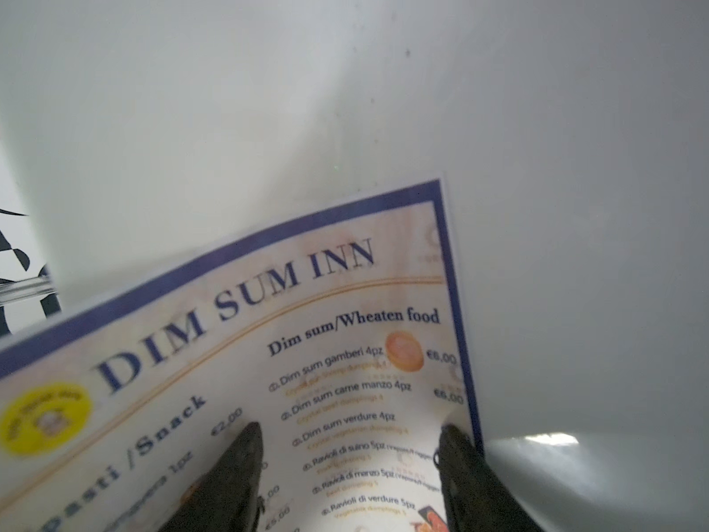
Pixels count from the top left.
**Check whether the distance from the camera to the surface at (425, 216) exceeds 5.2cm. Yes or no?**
yes

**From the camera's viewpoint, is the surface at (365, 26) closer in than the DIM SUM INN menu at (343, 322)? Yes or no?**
yes

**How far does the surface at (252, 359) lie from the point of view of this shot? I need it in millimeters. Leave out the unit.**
91

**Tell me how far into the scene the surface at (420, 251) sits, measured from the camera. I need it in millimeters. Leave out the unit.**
76

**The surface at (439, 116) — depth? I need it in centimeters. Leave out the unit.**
6.5

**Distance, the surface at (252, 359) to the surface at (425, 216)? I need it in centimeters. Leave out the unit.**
6.4

